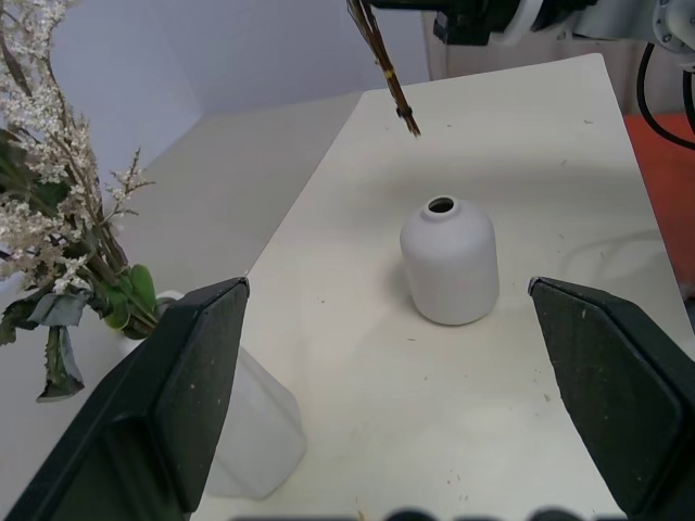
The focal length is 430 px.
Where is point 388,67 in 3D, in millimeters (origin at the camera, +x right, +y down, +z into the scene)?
(27, -130, 284)

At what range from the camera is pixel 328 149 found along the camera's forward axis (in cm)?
66.8

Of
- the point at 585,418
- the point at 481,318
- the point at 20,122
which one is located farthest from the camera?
the point at 481,318

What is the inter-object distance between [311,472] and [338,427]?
0.118 ft

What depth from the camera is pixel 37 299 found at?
6.89 inches

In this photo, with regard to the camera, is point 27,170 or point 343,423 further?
point 343,423

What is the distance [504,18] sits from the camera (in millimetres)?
259

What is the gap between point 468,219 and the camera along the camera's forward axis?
30.1 centimetres

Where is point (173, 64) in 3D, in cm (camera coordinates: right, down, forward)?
(-36.7, -41.8, 89.6)

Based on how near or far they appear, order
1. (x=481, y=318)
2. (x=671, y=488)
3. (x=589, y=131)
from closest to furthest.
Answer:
(x=671, y=488)
(x=481, y=318)
(x=589, y=131)

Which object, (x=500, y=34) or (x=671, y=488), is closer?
(x=671, y=488)

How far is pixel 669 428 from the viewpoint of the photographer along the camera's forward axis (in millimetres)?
60

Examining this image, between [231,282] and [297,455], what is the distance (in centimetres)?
23.8

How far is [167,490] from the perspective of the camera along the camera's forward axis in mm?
67

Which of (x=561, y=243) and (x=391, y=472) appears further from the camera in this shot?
(x=561, y=243)

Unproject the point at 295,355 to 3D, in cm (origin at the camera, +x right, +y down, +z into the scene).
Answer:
(-4.5, 8.2, 37.4)

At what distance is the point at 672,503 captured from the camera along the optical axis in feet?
0.203

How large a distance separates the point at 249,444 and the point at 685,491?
9.70 inches

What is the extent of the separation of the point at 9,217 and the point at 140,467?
0.435 ft

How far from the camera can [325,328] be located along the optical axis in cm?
38.8

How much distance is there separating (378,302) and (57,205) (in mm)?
270

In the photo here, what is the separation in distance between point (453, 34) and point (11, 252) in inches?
10.27

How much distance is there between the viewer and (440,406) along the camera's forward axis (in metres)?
0.300
